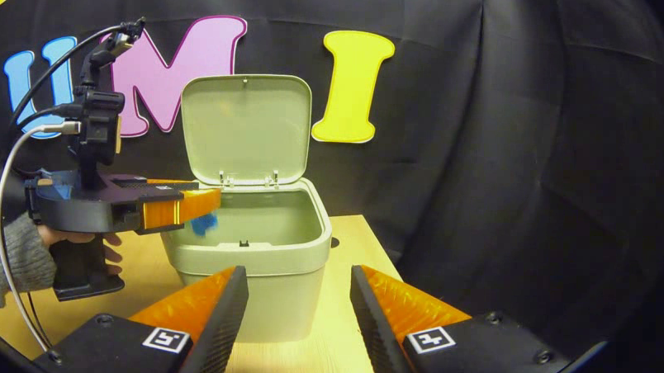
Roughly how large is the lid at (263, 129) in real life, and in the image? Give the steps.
Real span ≈ 19.7 cm
Opposite edges: (183, 129), (310, 129)
Span in pixels = 310 - 183 = 127 px
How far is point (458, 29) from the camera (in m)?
0.52
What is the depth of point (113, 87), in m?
0.50
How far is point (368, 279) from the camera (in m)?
0.13
